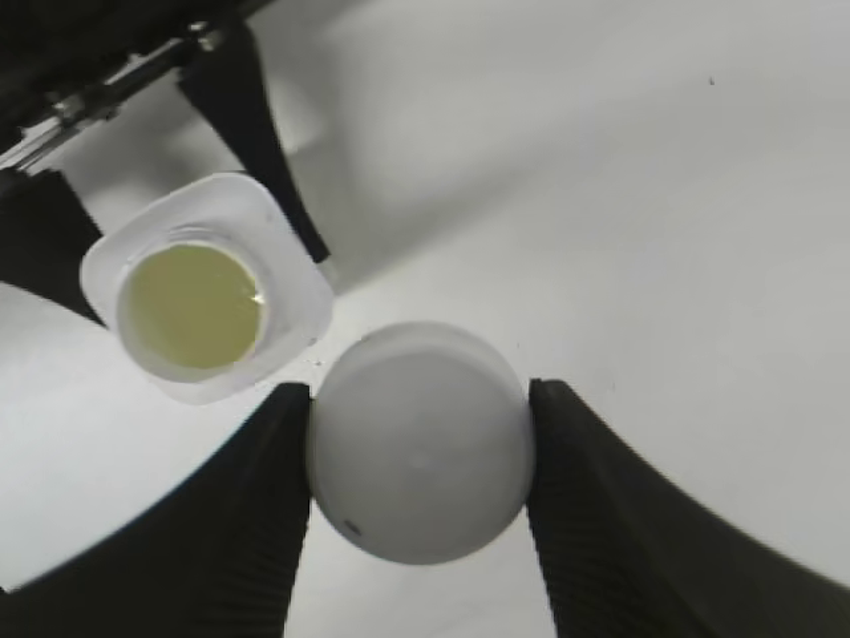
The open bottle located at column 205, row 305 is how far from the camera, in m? That's 0.160 m.
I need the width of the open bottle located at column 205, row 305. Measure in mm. Something like 55 mm.
